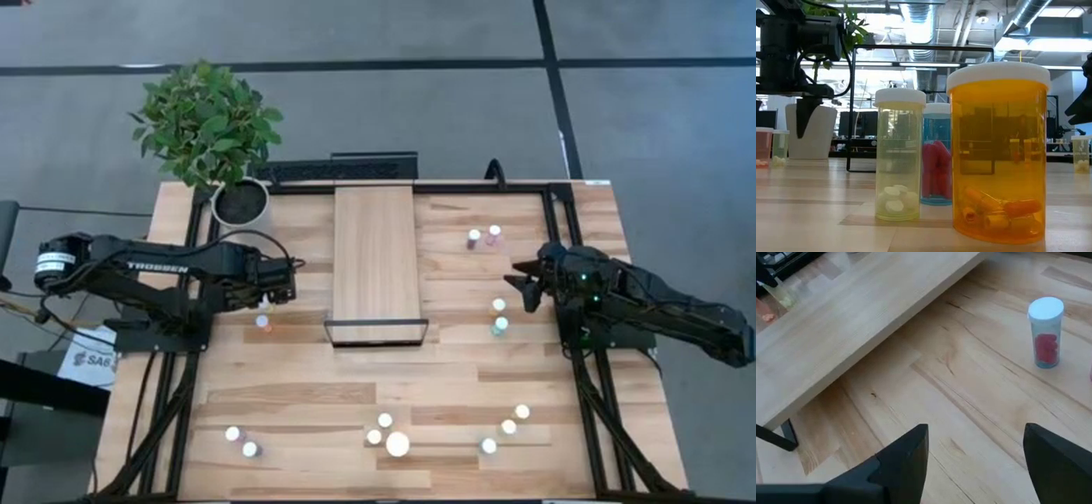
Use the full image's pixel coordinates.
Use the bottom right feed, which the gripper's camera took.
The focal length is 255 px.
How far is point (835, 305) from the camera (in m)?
0.345
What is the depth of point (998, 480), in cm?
19.8
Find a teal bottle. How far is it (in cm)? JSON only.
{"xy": [1045, 331], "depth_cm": 20.3}
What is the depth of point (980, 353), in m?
0.276
